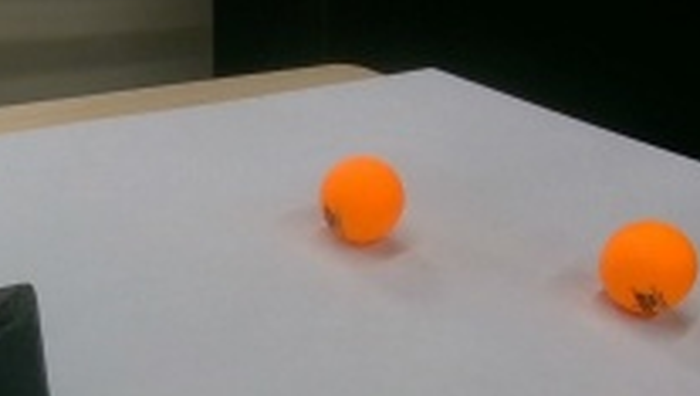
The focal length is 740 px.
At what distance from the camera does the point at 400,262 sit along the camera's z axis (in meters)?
0.339

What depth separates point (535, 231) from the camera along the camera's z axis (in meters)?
0.390

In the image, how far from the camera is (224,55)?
4.975ft

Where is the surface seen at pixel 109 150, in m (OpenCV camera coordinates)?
(-0.135, -0.026, 0.411)

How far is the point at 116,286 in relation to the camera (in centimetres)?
28.9

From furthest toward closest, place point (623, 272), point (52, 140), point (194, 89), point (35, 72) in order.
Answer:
1. point (35, 72)
2. point (194, 89)
3. point (52, 140)
4. point (623, 272)

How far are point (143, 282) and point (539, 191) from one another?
25.0 centimetres

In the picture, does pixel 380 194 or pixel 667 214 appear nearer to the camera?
pixel 380 194

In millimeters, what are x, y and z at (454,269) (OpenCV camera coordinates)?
(48, 34, 342)

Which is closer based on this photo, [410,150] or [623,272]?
[623,272]

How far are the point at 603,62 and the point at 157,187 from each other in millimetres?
780

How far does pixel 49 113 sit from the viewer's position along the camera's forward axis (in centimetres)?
50.2

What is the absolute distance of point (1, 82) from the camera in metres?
1.550

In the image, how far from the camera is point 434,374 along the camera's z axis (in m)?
0.265

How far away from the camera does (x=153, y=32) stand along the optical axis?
177.0 centimetres

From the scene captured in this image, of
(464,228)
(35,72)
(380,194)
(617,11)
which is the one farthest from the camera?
(35,72)

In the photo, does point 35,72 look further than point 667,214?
Yes

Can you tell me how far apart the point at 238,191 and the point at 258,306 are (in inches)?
4.33

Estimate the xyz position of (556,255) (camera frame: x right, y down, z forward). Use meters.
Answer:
(0.102, 0.029, 0.368)

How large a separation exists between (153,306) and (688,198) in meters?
0.345

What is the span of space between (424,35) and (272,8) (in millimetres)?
365

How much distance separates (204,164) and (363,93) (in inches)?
7.71

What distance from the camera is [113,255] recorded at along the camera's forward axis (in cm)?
31.0
